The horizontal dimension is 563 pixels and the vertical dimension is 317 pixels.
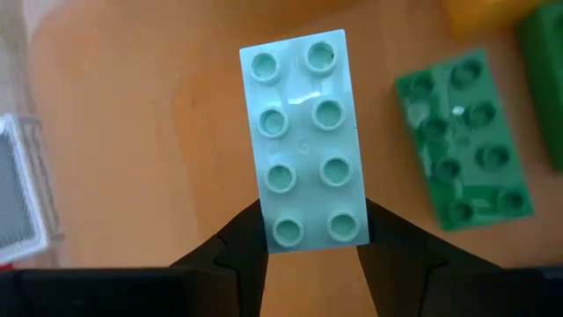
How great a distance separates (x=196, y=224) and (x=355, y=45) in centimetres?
12.9

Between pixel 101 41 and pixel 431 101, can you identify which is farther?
pixel 101 41

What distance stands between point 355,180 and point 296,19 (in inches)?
3.93

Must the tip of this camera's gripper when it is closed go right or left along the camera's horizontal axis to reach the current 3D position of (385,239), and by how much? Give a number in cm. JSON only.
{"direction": "right", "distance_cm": 1.7}

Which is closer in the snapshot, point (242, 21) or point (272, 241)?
point (272, 241)

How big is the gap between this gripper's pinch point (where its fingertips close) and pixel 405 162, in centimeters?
5.4

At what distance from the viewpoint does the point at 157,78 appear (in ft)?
0.56

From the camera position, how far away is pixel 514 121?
0.386ft

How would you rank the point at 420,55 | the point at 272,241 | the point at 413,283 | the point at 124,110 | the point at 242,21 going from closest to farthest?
the point at 413,283 → the point at 272,241 → the point at 420,55 → the point at 242,21 → the point at 124,110

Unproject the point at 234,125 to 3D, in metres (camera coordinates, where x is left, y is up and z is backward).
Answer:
(0.026, 0.019, -0.156)

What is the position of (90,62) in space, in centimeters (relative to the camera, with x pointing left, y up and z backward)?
(12.7, 6.4, -18.5)

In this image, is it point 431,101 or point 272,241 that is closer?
point 272,241

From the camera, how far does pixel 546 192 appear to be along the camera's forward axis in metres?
0.12

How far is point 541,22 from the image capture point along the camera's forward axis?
101mm

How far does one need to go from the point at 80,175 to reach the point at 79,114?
41 mm

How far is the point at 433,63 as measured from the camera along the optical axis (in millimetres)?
127

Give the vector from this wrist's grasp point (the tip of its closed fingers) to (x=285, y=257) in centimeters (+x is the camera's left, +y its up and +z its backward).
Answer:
(0.9, -3.3, -3.9)

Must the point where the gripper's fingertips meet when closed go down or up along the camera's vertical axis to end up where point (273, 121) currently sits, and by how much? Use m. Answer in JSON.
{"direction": "up", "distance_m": 0.030}

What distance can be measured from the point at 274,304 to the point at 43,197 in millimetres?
165

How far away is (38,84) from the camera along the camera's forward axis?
200mm

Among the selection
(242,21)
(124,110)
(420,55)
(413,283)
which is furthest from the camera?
(124,110)

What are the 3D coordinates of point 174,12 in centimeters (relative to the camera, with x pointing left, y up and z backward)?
(6.3, 8.6, -16.6)

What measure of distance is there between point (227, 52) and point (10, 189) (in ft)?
0.56

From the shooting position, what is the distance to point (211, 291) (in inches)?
1.73

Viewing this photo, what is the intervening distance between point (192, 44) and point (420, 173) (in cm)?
14.0

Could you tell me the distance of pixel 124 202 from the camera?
0.18 metres

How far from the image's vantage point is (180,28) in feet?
0.54
